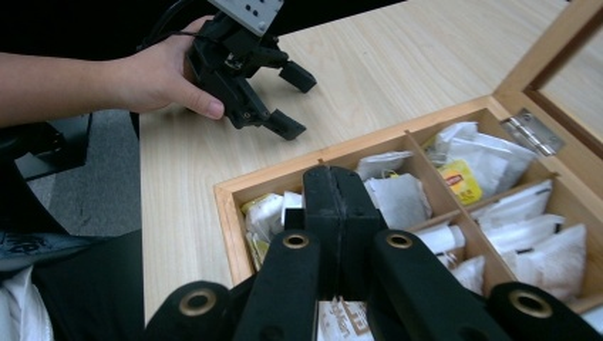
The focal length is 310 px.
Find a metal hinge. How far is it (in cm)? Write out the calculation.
Location: (524, 127)
Edges: (512, 117), (554, 153)
Size in the image = sqrt((554 - 512)**2 + (153 - 117)**2) = 55 px
Real size ~ 3.8 cm
Depth = focal length * real size / size in the image = 310 * 3.8 / 55 = 21.4 cm
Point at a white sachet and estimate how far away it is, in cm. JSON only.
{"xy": [388, 161], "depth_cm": 22.5}
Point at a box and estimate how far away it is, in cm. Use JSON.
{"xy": [572, 166], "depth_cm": 20.1}
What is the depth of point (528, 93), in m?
0.22
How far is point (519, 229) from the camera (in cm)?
19.8
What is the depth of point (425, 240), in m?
0.20
